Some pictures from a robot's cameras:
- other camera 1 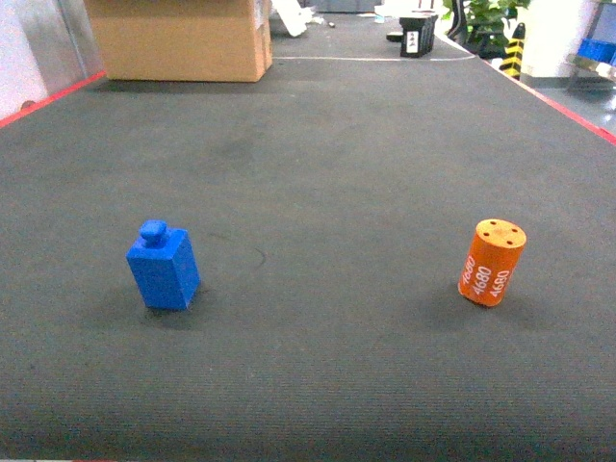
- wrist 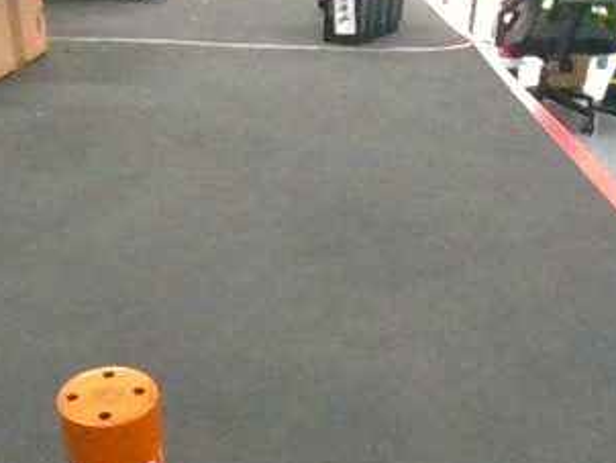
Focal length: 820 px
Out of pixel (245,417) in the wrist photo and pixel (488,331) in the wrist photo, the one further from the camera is pixel (488,331) in the wrist photo.
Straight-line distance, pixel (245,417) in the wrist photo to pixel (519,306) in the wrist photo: 0.261 metres.
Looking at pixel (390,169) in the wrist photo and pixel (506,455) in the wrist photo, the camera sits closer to pixel (506,455) in the wrist photo.
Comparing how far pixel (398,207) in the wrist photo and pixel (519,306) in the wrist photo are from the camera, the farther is pixel (398,207) in the wrist photo.
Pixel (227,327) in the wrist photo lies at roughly 0.588 metres from the camera.
